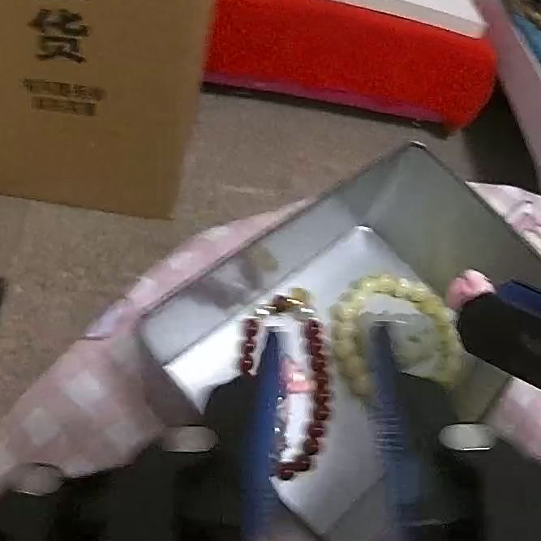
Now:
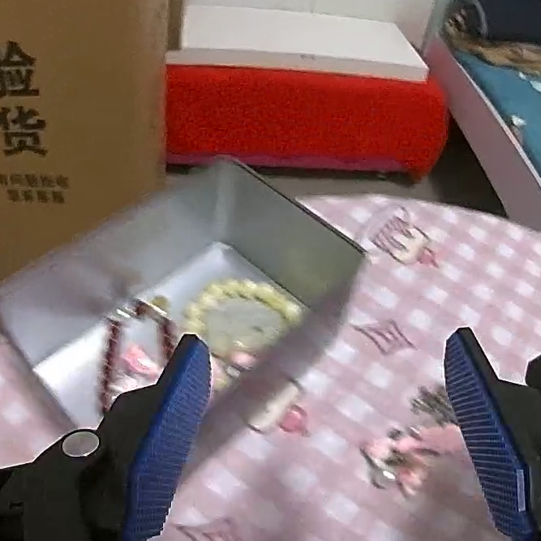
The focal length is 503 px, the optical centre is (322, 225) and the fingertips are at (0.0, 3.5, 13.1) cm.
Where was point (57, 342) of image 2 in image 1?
[190, 341]
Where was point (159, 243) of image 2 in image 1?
[303, 228]
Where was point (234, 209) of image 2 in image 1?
[402, 195]
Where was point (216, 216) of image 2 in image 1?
[376, 204]
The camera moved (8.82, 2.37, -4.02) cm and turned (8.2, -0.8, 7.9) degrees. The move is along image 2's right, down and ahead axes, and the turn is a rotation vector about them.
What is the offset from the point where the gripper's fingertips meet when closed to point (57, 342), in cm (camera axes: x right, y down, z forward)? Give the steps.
Match in image 1: (190, 341)
Lens distortion: too large to triangulate
Depth by eye ~ 22.0 cm
Right of the camera ~ -13.1 cm
Down from the camera ~ 5.8 cm
Offset = (right, down, depth) - fingertips = (-13.1, 5.8, 22.0) - (0.0, 3.5, 13.1) = (-13.1, 2.3, 8.9) cm
If I closed now, would that point be between the fingertips? no
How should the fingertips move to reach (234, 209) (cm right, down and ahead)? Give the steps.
Match in image 1: (402, 195)
Lens distortion: small
Without the rotation = (402, 195) rotated by (-8.2, 0.8, -7.9) degrees = (409, 256)
Disparity in x = 409 - 234 = 175 px
Pixels from centre = 409 - 322 = 87 px
Depth = (focal length * move right - pixels from centre * move ahead) / disparity = (503 * 8.82 - 87 * (-4.02)) / 175 = (4436.46 - (-349.74)) / 175 = 4786.2 / 175 = 27.3 cm
Right of the camera = (x - centre x) * depth / focal length = (234 - 322) * 27.3 / 503 = -4.8 cm
Down from the camera = (y - centre y) * depth / focal length = (209 - 225) * 27.3 / 503 = -0.9 cm
Offset = (right, down, depth) - fingertips = (-4.8, -0.9, 27.3) - (0.0, 3.5, 13.1) = (-4.8, -4.4, 14.2) cm
If I closed now, would that point be between the fingertips? no
